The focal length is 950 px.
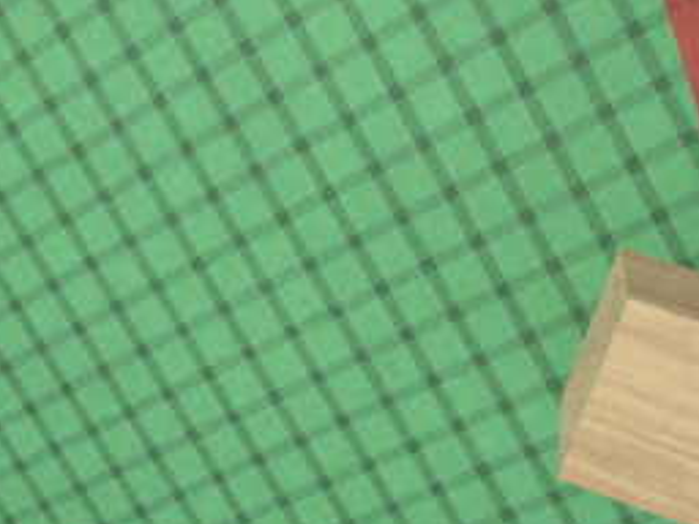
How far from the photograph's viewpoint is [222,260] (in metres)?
0.24

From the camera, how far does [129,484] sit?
0.881 ft

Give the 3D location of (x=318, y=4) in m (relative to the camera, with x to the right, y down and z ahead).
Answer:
(-0.007, -0.060, 0.222)

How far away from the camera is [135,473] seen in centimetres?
26.7

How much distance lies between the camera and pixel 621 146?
214mm

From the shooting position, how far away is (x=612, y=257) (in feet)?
0.72

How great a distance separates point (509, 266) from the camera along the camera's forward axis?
8.95 inches

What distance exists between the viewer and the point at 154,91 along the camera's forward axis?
0.776ft

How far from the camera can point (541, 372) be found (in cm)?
23.2

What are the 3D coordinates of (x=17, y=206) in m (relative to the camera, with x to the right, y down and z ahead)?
(-0.087, -0.015, 0.254)
